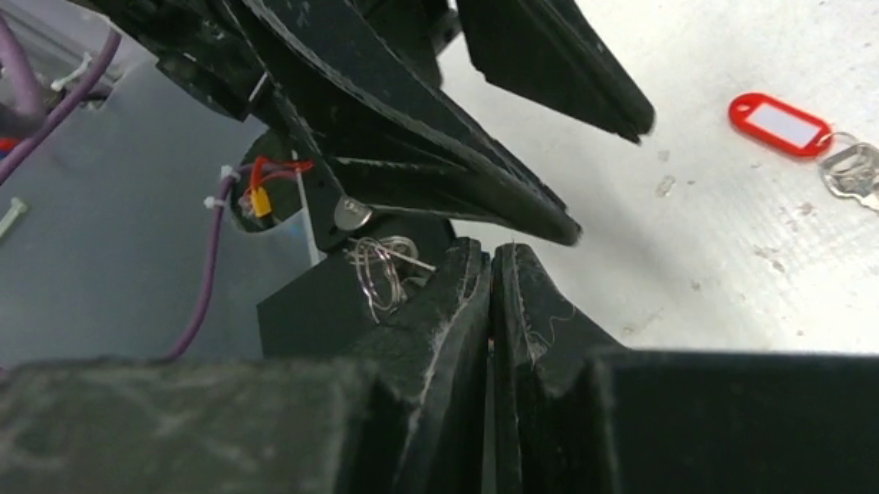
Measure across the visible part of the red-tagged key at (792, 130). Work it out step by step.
Physical size ≈ 4.8 cm
Edge pixels: (731, 103), (828, 147)
Size in pixels = √((828 - 731)² + (147 - 103)²) = 107 px
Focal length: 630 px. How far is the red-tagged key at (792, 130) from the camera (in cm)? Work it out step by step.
Depth = focal length · physical size / size in pixels = 630 · 4.8 / 107 = 28.3 cm
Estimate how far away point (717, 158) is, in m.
0.29
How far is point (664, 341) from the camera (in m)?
0.27
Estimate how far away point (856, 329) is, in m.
0.23
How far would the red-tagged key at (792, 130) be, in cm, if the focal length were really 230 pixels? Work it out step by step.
Depth = focal length · physical size / size in pixels = 230 · 4.8 / 107 = 10.3 cm
